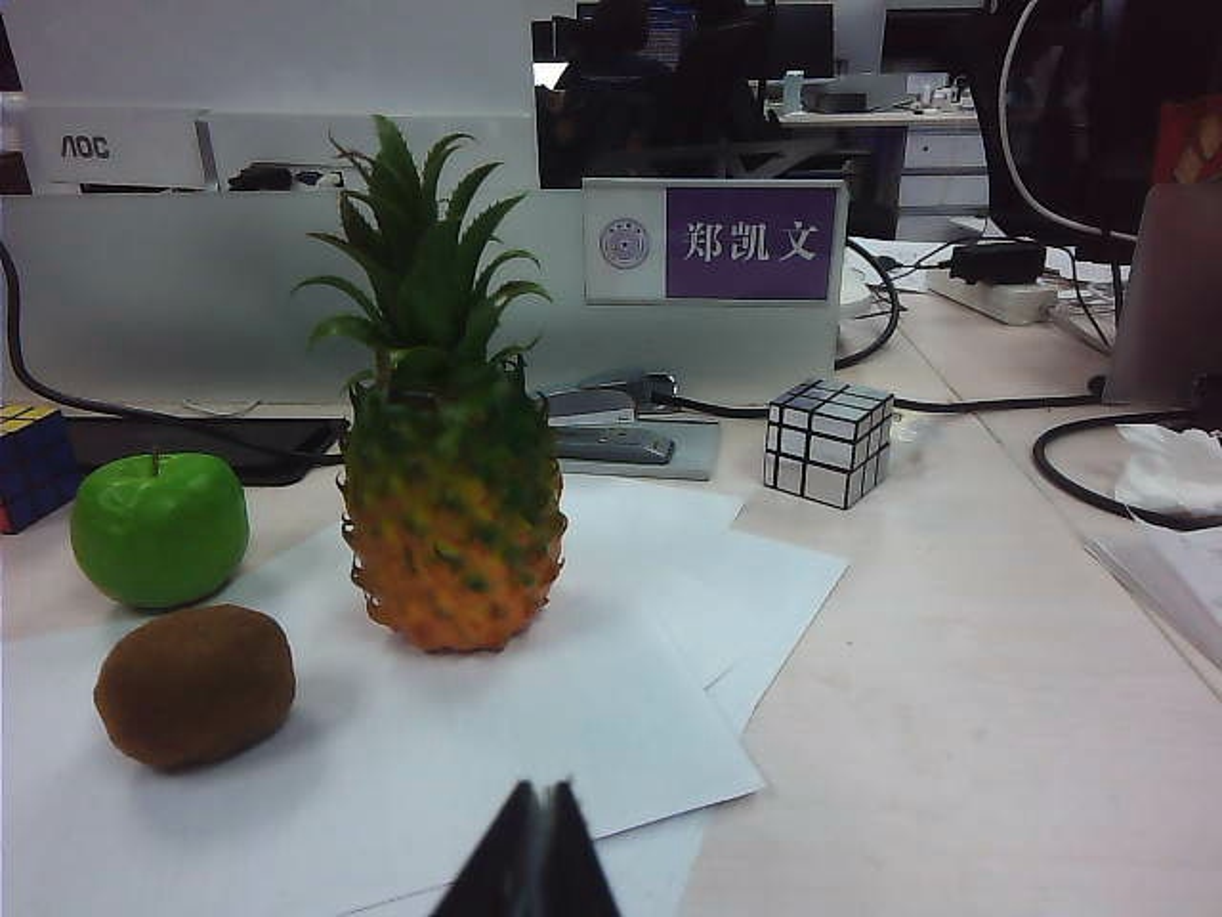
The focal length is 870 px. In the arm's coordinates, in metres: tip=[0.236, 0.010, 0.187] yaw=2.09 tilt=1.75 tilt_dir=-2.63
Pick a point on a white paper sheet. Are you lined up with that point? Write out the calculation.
White paper sheet: at (363, 803)
Going straight down, the gripper lands: below the image
Error right in the image ≈ -0.093 m
Error up in the image ≈ 0.173 m
Image right, in the arm's axes = (cos(yaw), sin(yaw)) = (cos(2.09), sin(2.09)) = (-0.496, 0.868)
Image up, in the arm's axes = (-sin(yaw), cos(yaw)) = (-0.868, -0.496)
Move = error right × image right + error up × image up = -0.093 × (-0.496, 0.868) + 0.173 × (-0.868, -0.496) = (-0.104, -0.167) m
Target = tip + move = (0.236, 0.010) + (-0.104, -0.167) = (0.132, -0.157) m
Distance to move = √((-0.104)² + (-0.167)²) = 0.197 m
Lined up (within 0.02 m)? 0.197 ≥ 0.02, so no
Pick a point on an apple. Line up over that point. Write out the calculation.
Apple: at (159, 520)
Going straight down, the gripper lands: below the image
Error right in the image ≈ -0.214 m
Error up in the image ≈ 0.286 m
Image right, in the arm's axes = (cos(yaw), sin(yaw)) = (cos(2.09), sin(2.09)) = (-0.496, 0.868)
Image up, in the arm's axes = (-sin(yaw), cos(yaw)) = (-0.868, -0.496)
Move = error right × image right + error up × image up = -0.214 × (-0.496, 0.868) + 0.286 × (-0.868, -0.496) = (-0.142, -0.328) m
Target = tip + move = (0.236, 0.010) + (-0.142, -0.328) = (0.094, -0.318) m
Distance to move = √((-0.142)² + (-0.328)²) = 0.357 m
Lined up already (within 0.02 m)? 0.357 ≥ 0.02, so no
